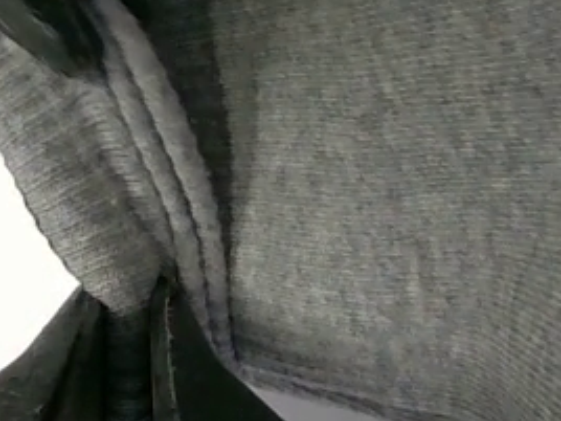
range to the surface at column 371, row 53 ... 11.6 cm
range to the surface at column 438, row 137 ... 11.3 cm
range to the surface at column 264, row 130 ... 12.8 cm
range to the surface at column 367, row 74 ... 11.6 cm
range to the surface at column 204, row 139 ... 13.2 cm
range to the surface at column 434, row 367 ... 12.0 cm
